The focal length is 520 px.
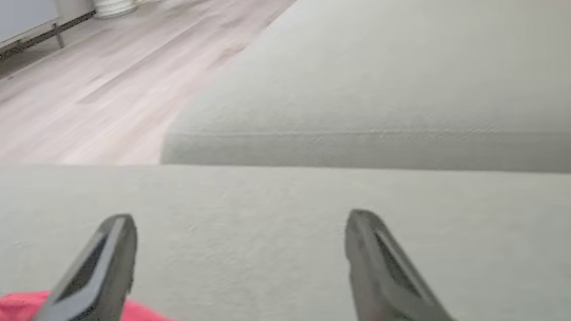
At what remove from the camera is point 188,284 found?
30.8cm

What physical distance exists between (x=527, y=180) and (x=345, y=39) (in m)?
0.42

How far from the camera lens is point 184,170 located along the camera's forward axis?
47.9cm

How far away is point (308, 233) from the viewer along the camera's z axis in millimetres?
341

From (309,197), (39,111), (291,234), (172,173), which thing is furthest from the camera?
(39,111)

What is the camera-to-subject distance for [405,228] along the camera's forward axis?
13.32 inches

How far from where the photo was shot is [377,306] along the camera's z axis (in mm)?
88

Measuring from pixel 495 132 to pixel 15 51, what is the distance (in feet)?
10.47

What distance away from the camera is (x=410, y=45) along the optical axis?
0.68 m

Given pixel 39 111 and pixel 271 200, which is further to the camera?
pixel 39 111

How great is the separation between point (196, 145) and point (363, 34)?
29.5 centimetres

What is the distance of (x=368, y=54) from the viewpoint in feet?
2.25

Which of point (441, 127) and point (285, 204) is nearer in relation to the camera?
point (285, 204)

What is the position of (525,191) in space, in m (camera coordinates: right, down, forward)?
(0.159, 0.021, 0.363)

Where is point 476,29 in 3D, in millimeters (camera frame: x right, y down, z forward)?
(245, -170, 708)

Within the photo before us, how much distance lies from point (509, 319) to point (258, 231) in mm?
161

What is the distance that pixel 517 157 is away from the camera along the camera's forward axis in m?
0.52

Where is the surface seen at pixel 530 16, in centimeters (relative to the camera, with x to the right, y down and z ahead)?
(32.6, -19.3, 73.8)

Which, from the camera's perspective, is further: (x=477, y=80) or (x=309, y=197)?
(x=477, y=80)

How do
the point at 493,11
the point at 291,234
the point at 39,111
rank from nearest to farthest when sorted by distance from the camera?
the point at 291,234, the point at 493,11, the point at 39,111

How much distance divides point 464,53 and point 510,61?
51mm

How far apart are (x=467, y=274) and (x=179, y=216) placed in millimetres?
205

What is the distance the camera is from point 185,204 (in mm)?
409
